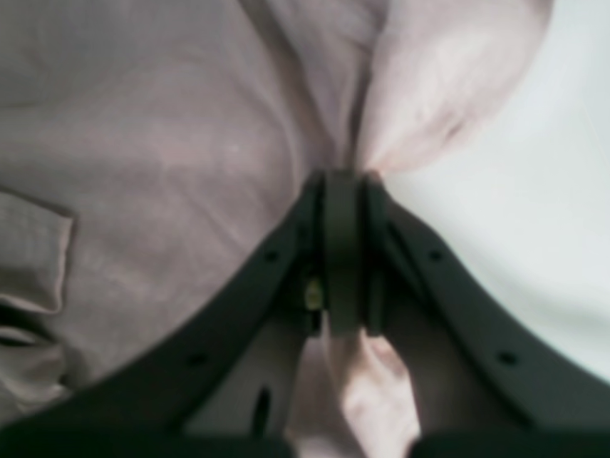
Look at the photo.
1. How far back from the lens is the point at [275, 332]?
7.6 centimeters.
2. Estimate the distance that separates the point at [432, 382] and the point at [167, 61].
16.8 centimeters.
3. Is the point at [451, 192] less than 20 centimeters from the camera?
Yes.
